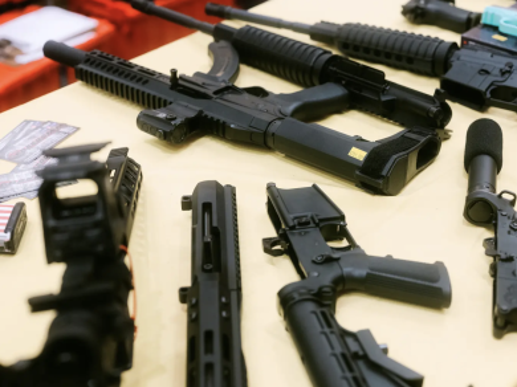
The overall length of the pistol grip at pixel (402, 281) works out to 5 inches.
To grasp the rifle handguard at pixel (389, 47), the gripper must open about 2 inches.
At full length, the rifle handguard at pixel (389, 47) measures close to 9 inches.
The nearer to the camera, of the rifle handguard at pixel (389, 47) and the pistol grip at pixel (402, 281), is the pistol grip.
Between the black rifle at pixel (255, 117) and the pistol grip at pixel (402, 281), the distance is 14 inches.
